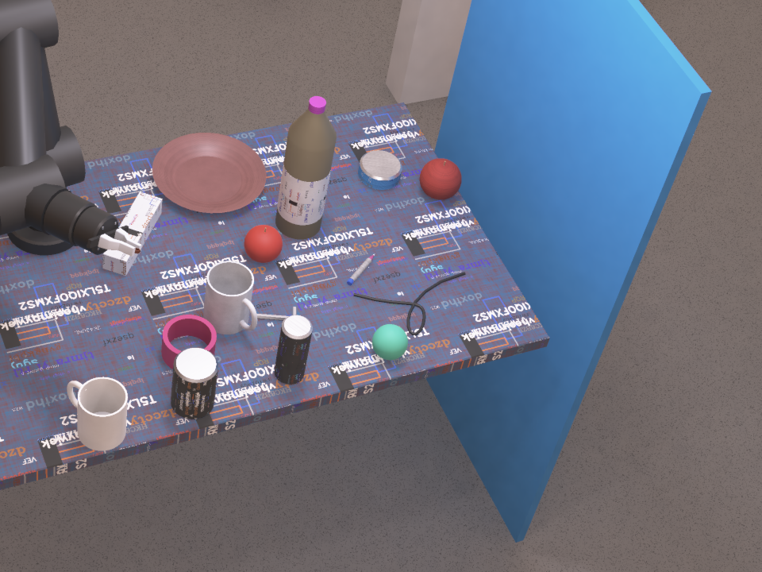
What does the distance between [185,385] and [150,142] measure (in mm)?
1703

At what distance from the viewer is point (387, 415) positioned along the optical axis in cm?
357.2

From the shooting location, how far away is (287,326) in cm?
253.4

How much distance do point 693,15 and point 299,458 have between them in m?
2.204

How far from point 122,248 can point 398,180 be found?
787 mm

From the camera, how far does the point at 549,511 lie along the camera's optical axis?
3463 mm

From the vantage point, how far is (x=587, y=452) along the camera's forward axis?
11.784 feet

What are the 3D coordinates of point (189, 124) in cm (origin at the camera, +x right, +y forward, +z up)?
(-52.7, 412.6, 44.4)

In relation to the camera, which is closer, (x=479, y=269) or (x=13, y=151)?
(x=13, y=151)

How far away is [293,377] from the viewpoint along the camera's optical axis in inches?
102.53

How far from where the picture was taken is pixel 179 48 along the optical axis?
4.328 m

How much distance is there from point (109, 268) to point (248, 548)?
0.841 m

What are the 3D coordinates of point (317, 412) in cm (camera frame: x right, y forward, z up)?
(-15.1, 354.6, -29.9)

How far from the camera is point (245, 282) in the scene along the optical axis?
105.17 inches

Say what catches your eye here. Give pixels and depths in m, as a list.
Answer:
- hex key (276, 317): 2.709 m
- box (138, 231): 2.751 m

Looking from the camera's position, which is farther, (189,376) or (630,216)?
(630,216)

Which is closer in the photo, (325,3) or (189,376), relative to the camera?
(189,376)

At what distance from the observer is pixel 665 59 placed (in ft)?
8.071
